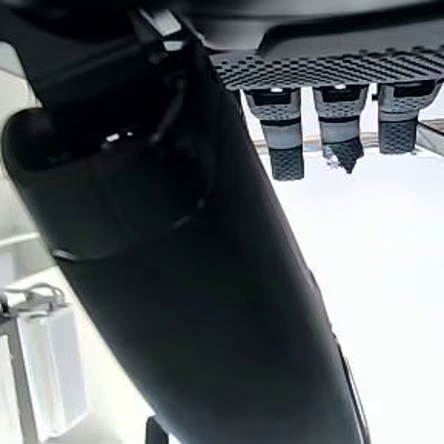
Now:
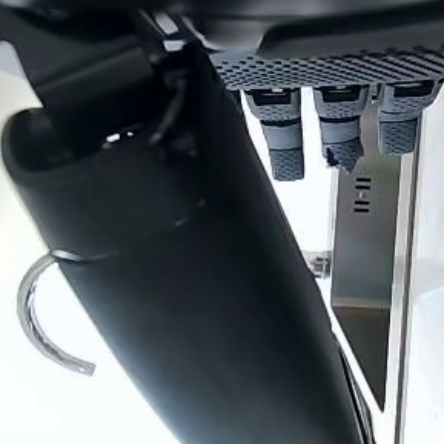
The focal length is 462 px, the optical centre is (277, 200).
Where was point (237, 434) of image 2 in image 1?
on the gripper
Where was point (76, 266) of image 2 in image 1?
on the gripper
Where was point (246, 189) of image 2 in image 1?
on the gripper
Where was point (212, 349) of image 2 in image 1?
on the gripper
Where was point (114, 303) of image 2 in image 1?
on the gripper
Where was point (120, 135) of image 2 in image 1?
on the gripper
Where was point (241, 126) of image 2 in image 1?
on the gripper
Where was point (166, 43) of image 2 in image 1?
on the gripper
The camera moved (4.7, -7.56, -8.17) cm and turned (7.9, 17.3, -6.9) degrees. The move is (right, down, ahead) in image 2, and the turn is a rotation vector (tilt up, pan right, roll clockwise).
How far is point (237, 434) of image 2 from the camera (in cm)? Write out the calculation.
Match in image 1: it moves with the camera, so can't triangulate
Estimated depth ~ 7.6 cm
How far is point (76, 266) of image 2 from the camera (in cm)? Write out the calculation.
Match in image 1: it moves with the camera, so can't triangulate
Estimated depth ~ 6.2 cm
